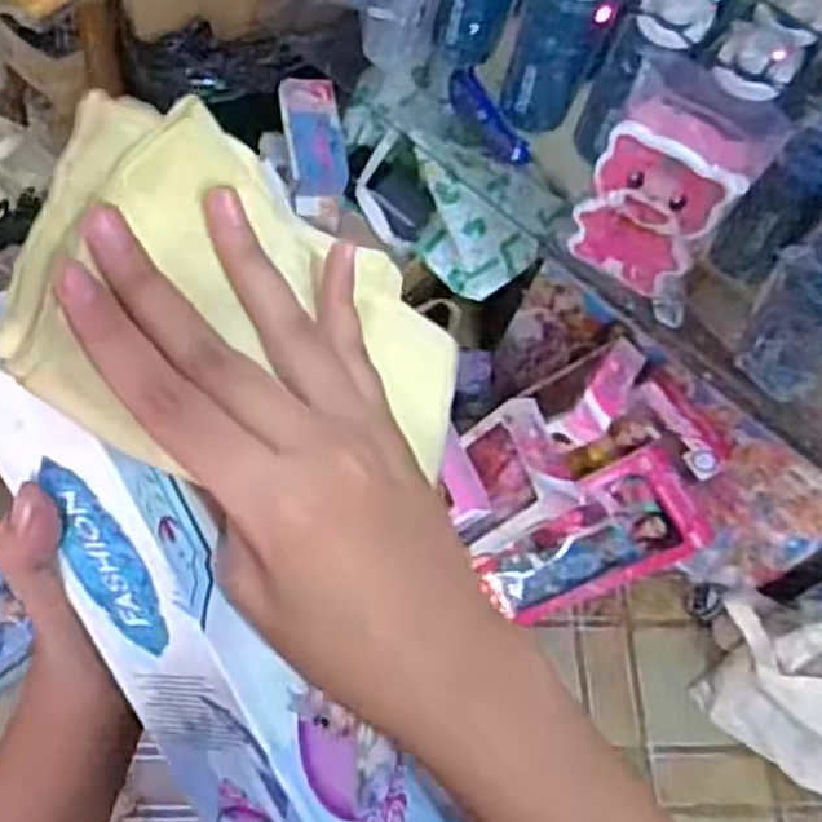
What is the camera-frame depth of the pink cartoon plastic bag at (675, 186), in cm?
92.2
